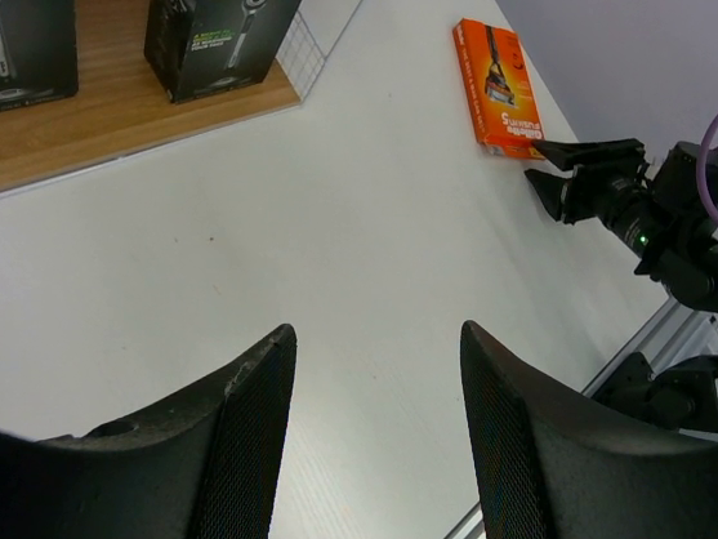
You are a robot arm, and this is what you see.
How far into the scene is the spot at (567,437), counting from the camera in mm?

Looking through the camera, the spot at (567,437) is about 66 mm away.

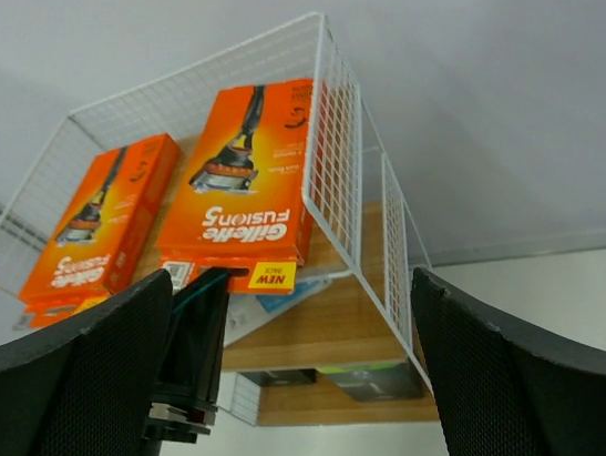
How far into the scene is the spot at (434,212), counting from the camera in mm?

Looking through the camera, the spot at (434,212) is about 649 mm away.

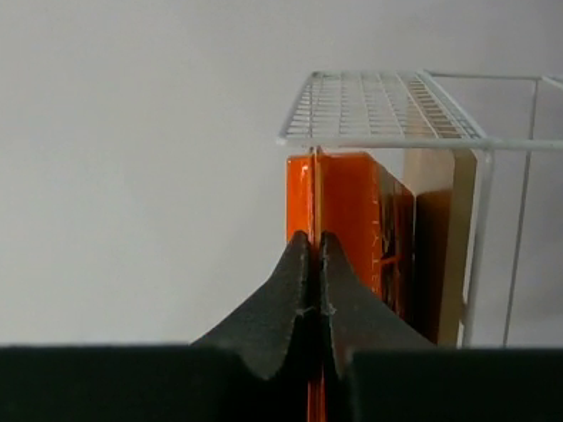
How far into the scene is the spot at (461,244), counting from the camera in mm?

Looking through the camera, the spot at (461,244) is about 214 mm away.

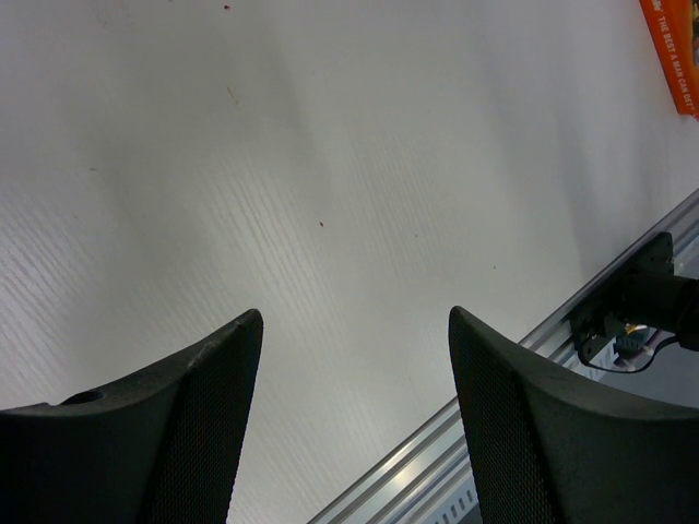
How far into the scene is the spot at (640,157), counting from the camera in mm?

Looking through the camera, the spot at (640,157) is about 484 mm away.

